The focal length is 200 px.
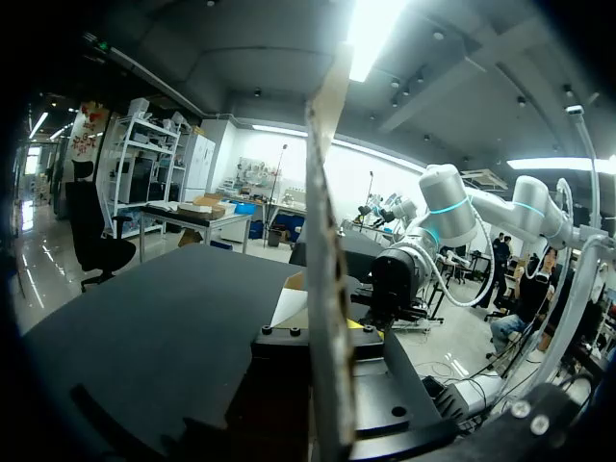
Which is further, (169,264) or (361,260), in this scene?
(361,260)

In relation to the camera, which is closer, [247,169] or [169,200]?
[169,200]

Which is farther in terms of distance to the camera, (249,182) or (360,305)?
(249,182)

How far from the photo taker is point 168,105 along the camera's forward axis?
110.18 inches

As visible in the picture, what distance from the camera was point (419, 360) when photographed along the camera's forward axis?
1285 mm

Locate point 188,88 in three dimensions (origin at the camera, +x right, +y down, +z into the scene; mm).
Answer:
(-2380, -2781, 2386)

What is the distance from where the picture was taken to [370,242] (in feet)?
5.88

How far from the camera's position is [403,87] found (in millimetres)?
2414

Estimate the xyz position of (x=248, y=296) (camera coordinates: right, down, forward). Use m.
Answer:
(-0.165, 0.143, 0.459)

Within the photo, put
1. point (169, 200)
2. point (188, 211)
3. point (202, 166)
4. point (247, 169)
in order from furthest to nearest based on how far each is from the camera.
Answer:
point (247, 169), point (202, 166), point (169, 200), point (188, 211)

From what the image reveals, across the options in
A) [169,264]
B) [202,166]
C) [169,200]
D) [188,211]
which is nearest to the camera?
[169,264]

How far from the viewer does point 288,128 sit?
4.13 meters

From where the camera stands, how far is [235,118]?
391.7 centimetres

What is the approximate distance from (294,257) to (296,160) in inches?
155.54

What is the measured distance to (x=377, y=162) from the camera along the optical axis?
15.721 feet

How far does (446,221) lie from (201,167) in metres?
4.30

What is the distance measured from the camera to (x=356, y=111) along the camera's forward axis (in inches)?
149.61

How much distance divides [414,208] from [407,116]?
2.56 metres

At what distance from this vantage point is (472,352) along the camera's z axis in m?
1.34

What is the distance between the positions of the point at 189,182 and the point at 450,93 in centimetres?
479.3

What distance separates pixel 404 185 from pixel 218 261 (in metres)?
5.26

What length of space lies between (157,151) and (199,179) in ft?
4.40

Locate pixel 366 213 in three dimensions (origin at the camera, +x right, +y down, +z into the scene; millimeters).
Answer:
(537, -271, 2150)
